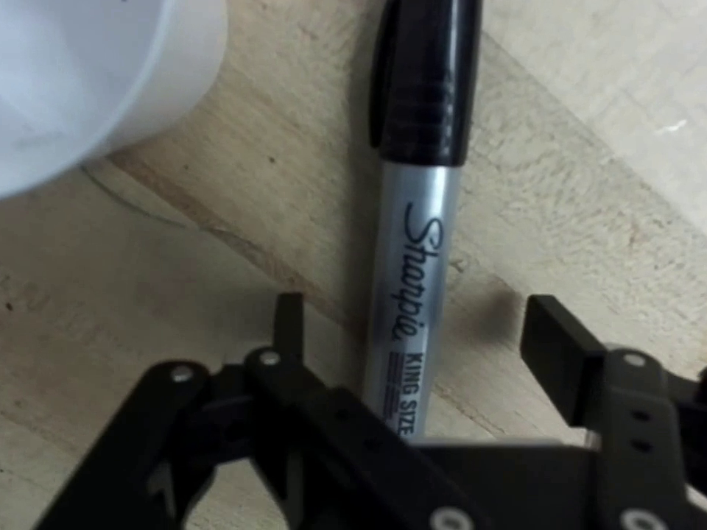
Measure pixel (519, 313) to the black marker at pixel (417, 221), straight line.
Looks like 0.06 m.
what depth is pixel (519, 313) at
0.18 m from the camera.
Now find how far the silver barrel at pixel (406, 294) is from pixel (283, 332).
I'd say 0.04 m.
For this image, determine the depth of the silver barrel at pixel (406, 294).
I'd estimate 0.15 m.
Is pixel (174, 38) or is the black marker at pixel (417, 221) the farther one from the camera?
Looks like the black marker at pixel (417, 221).
Please identify which of pixel (54, 416) and pixel (283, 332) is nearest the camera.
The nearer one is pixel (283, 332).
Depth of pixel (593, 105) from the viewer?
Looks like 0.16 m.
